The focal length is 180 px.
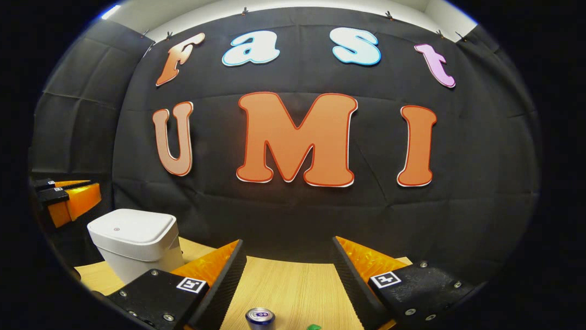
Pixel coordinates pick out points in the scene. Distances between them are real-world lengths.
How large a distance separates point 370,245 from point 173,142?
91.1 cm

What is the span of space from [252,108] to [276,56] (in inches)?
10.24

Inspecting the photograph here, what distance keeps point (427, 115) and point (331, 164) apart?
43.7cm

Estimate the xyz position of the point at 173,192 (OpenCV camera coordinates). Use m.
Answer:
(-0.500, 0.134, 0.601)

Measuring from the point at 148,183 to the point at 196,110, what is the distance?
0.48m

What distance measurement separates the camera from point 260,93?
52.6cm

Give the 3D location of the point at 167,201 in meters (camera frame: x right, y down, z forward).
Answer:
(-0.551, 0.188, 0.610)

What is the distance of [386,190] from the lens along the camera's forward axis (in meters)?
0.52

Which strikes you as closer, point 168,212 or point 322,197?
point 322,197

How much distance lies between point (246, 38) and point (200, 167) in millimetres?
655

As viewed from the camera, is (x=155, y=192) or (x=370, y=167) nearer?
(x=370, y=167)

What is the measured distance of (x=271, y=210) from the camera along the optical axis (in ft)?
1.86

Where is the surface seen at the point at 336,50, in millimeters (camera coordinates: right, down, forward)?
(169, -475, 498)

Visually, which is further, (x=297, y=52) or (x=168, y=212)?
(x=168, y=212)

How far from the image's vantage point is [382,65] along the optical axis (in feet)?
1.58

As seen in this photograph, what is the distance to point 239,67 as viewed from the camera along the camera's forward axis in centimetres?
54.5

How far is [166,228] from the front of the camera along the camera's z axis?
0.29m

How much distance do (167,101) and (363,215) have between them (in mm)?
963

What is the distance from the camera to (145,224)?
28.0 centimetres

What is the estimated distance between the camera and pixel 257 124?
1.742 ft

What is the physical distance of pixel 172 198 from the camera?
0.60 meters
